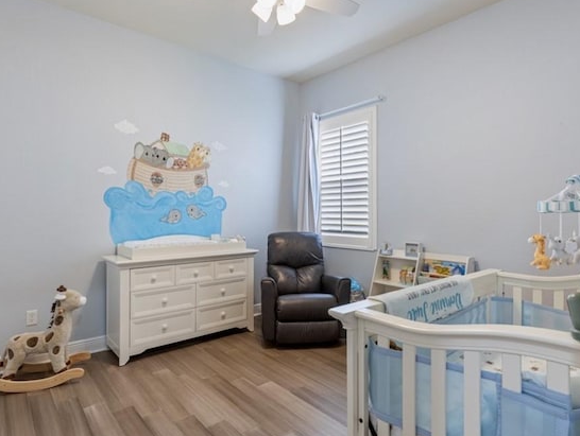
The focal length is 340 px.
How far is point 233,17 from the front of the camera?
2.75 meters

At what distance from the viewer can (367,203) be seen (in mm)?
3530

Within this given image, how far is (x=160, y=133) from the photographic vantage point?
3.17 metres

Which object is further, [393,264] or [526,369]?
[393,264]

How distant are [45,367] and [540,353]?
118 inches

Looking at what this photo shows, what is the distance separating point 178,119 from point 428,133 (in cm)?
231

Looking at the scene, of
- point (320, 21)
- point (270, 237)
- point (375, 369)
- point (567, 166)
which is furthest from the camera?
point (270, 237)

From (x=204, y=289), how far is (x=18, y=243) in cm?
144

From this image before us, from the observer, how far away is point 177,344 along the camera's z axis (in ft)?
9.96

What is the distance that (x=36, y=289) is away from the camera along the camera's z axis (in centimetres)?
258

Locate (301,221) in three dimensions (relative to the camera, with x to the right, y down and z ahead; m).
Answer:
(0.13, 0.03, 4.05)

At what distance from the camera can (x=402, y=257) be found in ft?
10.2

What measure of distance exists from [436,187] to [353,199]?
35.4 inches

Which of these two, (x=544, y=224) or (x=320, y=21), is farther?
(x=320, y=21)

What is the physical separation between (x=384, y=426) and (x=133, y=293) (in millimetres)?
2077

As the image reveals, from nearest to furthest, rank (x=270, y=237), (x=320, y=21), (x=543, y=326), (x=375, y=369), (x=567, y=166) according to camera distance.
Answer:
(x=375, y=369) < (x=543, y=326) < (x=567, y=166) < (x=320, y=21) < (x=270, y=237)

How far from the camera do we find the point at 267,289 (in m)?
3.01

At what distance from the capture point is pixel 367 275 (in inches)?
139

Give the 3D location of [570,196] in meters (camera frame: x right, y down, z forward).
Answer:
(1.25, -0.10, 1.57)

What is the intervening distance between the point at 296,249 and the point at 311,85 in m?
2.04

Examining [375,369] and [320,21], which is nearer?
[375,369]

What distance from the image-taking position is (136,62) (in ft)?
9.85

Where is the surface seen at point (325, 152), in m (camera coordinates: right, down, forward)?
(0.41, -0.76, 3.94)
